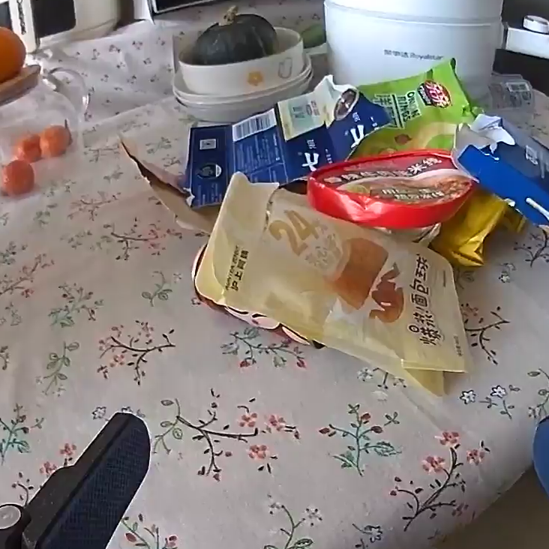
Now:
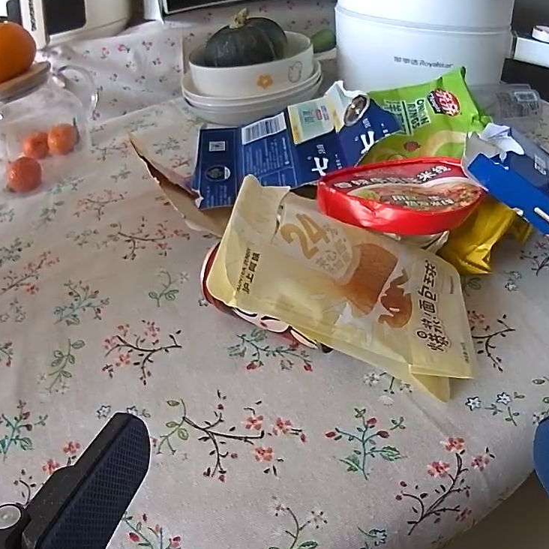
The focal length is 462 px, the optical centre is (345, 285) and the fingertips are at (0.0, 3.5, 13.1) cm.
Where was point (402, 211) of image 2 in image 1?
[392, 205]
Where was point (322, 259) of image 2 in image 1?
[312, 256]
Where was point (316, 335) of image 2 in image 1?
[308, 332]
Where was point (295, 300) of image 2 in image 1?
[285, 297]
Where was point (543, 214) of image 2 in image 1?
[535, 204]
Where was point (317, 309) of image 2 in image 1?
[307, 306]
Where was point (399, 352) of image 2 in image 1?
[391, 347]
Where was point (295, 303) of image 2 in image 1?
[285, 300]
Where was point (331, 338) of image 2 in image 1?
[323, 334]
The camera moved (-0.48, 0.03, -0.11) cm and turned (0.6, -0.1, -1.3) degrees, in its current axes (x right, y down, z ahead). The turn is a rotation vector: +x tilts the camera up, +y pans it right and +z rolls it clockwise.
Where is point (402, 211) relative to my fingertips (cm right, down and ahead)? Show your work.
In image 1: (392, 205)
Lens distortion: small
Corrected for the turn = (392, 205) rotated by (-0.6, 0.1, 1.3) degrees = (394, 211)
Disparity in x = 394 − 402 = -8 px, too small to triangulate
Depth ≈ 26.5 cm
Right of the camera = (x − centre x) × depth / focal length = (402 − 345) × 26.5 / 462 = 3.3 cm
Down from the camera = (y − centre y) × depth / focal length = (211 − 285) × 26.5 / 462 = -4.2 cm
Offset = (right, down, depth) − fingertips = (3.3, -4.2, 26.5) − (0.0, 3.5, 13.1) = (3.3, -7.7, 13.4) cm
Between the fingers? no
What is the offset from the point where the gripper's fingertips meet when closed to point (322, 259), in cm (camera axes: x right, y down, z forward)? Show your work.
In image 1: (312, 256)
Lens distortion: small
Corrected for the turn = (312, 256) rotated by (-0.6, 0.1, 1.3) degrees = (313, 260)
Disparity in x = 313 − 322 = -9 px, too small to triangulate
Depth ≈ 24.2 cm
Right of the camera = (x − centre x) × depth / focal length = (322 − 345) × 24.2 / 462 = -1.2 cm
Down from the camera = (y − centre y) × depth / focal length = (259 − 285) × 24.2 / 462 = -1.4 cm
Offset = (right, down, depth) − fingertips = (-1.2, -1.4, 24.2) − (0.0, 3.5, 13.1) = (-1.2, -4.9, 11.1) cm
Between the fingers? no
